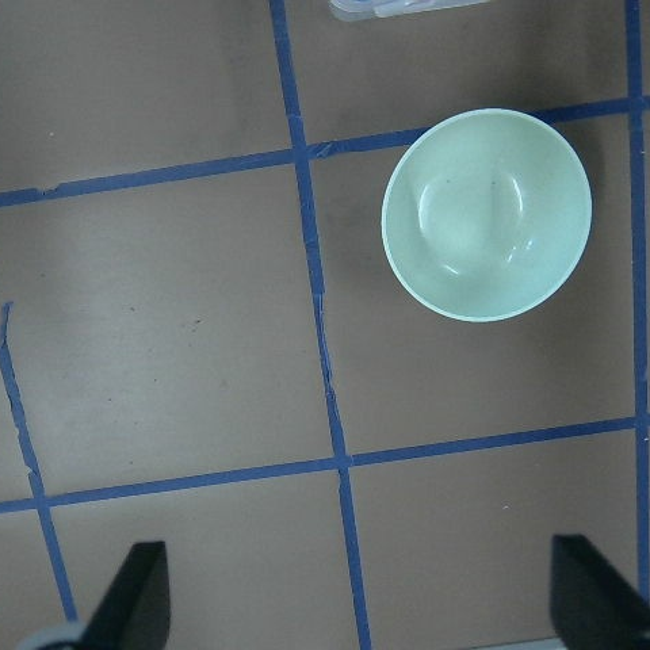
[INFO] the green bowl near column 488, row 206 forward offset from fingertips along the gripper's axis: 31 centimeters
[INFO] lateral correction for the green bowl: right by 12 centimeters
